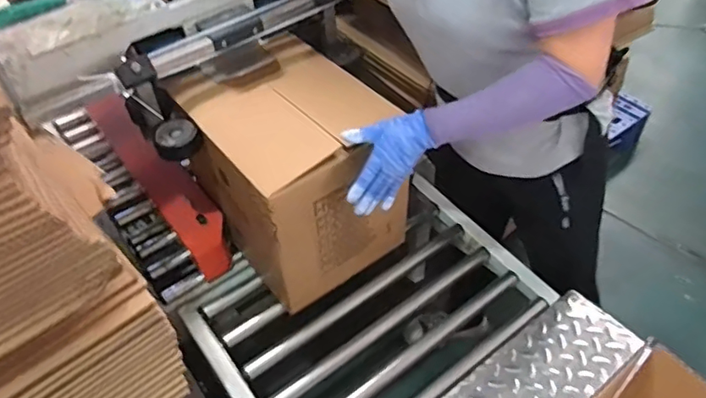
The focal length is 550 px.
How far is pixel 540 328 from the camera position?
3.329 feet

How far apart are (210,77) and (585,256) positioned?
2.647ft

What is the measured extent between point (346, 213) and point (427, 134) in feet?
0.68

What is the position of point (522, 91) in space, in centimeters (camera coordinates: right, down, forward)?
(22.0, -13.9, 70.9)

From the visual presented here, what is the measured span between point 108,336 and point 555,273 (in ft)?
2.67

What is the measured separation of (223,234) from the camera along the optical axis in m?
1.07

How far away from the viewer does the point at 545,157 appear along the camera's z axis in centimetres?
90.1

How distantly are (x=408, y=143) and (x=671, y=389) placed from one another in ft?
1.72

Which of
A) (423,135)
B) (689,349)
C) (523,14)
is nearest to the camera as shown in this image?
(523,14)

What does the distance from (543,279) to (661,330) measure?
0.91 meters

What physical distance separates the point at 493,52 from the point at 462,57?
50 mm

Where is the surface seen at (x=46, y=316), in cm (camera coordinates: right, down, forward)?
(-32.6, 12.5, 58.2)

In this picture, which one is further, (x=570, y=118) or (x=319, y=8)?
(x=319, y=8)

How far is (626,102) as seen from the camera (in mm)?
2097

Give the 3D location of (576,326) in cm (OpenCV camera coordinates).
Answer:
(41.4, 23.6, 101.3)

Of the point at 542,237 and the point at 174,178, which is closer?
the point at 542,237

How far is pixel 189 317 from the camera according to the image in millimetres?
1034

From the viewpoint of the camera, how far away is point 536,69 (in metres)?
0.68

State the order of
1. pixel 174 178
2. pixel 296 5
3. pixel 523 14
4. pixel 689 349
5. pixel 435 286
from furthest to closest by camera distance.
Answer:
pixel 689 349 > pixel 174 178 > pixel 435 286 > pixel 296 5 > pixel 523 14

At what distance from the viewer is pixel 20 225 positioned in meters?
0.53

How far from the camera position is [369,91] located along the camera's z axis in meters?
0.97

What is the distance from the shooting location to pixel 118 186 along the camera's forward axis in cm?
130.3
